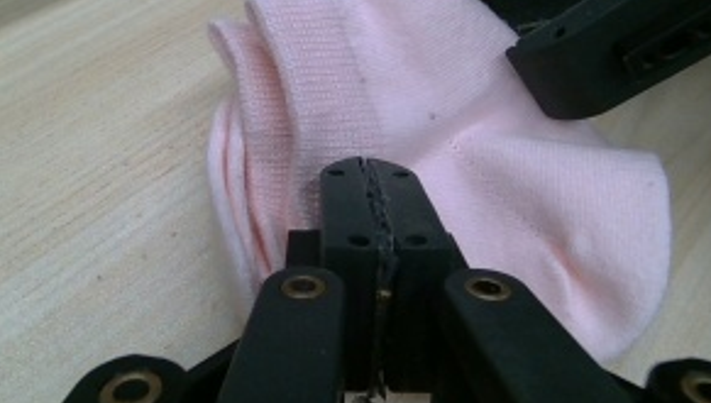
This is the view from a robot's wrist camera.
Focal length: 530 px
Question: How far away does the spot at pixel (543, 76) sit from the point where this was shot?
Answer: 10.9 centimeters

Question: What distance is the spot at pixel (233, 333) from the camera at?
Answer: 10.8 centimeters

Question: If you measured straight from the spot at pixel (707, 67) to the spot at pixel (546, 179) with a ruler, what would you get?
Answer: 11.7 centimeters

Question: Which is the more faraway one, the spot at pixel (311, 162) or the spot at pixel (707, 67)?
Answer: the spot at pixel (707, 67)

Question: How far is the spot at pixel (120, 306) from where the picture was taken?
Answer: 10.7 centimeters

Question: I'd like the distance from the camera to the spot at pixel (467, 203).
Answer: 11.1 centimeters

